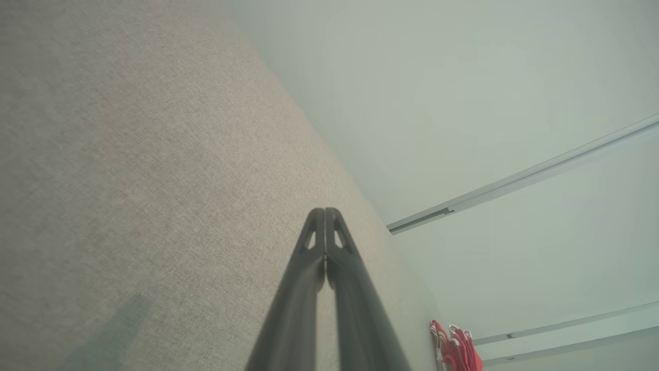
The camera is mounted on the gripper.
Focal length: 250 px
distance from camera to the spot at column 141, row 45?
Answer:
20.7 cm
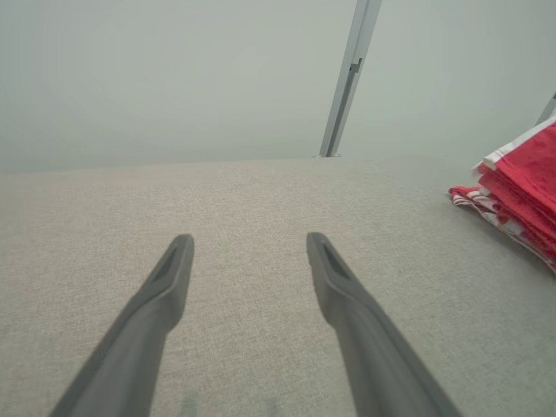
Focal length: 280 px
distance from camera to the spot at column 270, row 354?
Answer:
18.2 cm
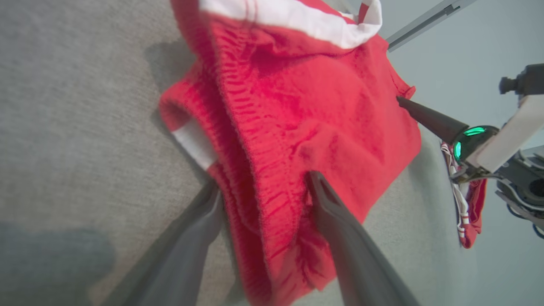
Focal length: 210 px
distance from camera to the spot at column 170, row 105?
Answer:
8.3 cm
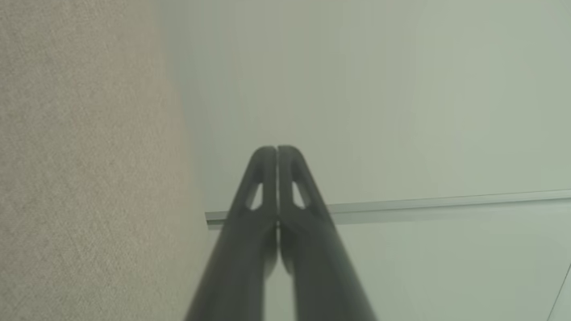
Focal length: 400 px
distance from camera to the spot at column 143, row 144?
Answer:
33.8 cm
